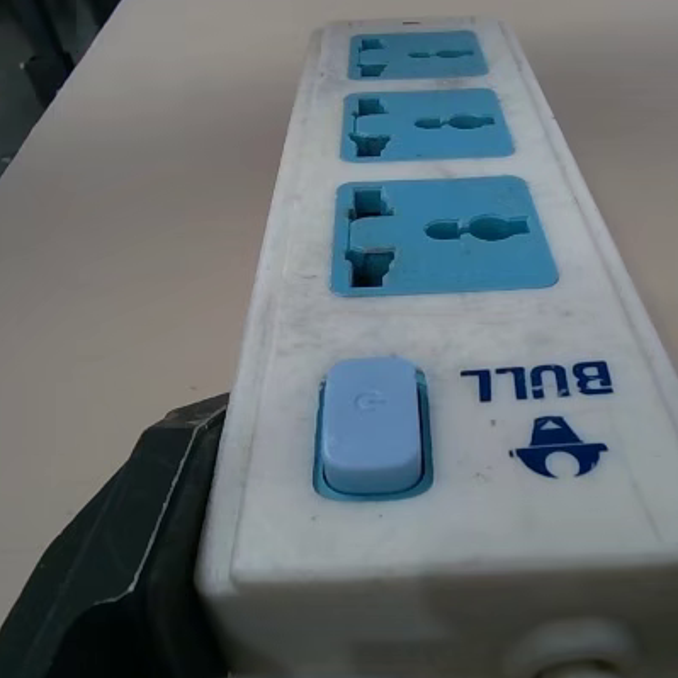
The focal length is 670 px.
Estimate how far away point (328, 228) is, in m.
0.104
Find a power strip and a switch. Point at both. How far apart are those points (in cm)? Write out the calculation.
Power strip: at (473, 497), depth ≈ 6.6 cm
Switch: at (371, 420), depth ≈ 7.0 cm
Difference in the image plane ≈ 1.2 cm
Depth difference = 7.0 − 6.6 = 0.4 cm
Straight-line distance = √(difference in the image plane² + depth difference²) = √(1.2² + 0.4²) = 1.3 cm
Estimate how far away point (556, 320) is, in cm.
8.4
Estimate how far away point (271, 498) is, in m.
0.067
